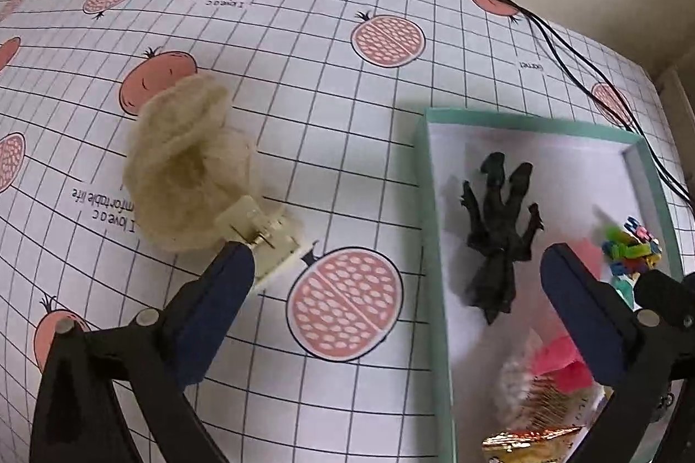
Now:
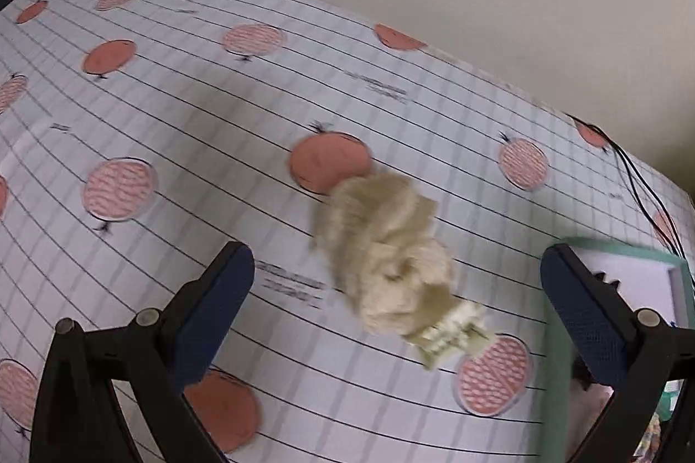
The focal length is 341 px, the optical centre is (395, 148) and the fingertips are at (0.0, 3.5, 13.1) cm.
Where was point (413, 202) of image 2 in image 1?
[203, 95]
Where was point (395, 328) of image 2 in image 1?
[189, 243]
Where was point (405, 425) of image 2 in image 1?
[233, 367]
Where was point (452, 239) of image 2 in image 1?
[281, 134]
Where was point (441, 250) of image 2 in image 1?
[237, 143]
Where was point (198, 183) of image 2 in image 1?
[52, 137]
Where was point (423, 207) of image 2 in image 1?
[211, 97]
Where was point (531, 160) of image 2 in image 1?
[399, 35]
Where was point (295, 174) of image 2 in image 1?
[123, 103]
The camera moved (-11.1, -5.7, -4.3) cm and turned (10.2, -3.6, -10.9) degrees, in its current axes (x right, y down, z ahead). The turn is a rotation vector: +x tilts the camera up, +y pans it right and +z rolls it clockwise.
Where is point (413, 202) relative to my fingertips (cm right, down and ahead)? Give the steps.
Same point in image 1: (203, 95)
Lens distortion: too large to triangulate
Depth by eye ≈ 22.5 cm
Right of the camera = (x - centre x) × depth / focal length = (413 - 395) × 22.5 / 341 = 1.2 cm
Down from the camera = (y - centre y) × depth / focal length = (202 - 148) × 22.5 / 341 = 3.6 cm
From the fingertips = (right, down, depth) - fingertips = (1.2, 3.6, 22.5) - (0.0, 3.5, 13.1) = (1.2, 0.1, 9.4) cm
Between the fingers? no
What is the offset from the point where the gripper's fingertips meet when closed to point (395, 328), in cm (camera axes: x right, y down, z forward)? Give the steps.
Same point in image 1: (189, 243)
Lens distortion: too large to triangulate
Depth by eye ≈ 19.3 cm
Right of the camera ≈ 0.0 cm
Down from the camera ≈ 11.3 cm
From the fingertips = (right, down, depth) - fingertips = (0.0, 11.3, 19.3) - (0.0, 3.5, 13.1) = (0.0, 7.8, 6.2) cm
Between the fingers? no
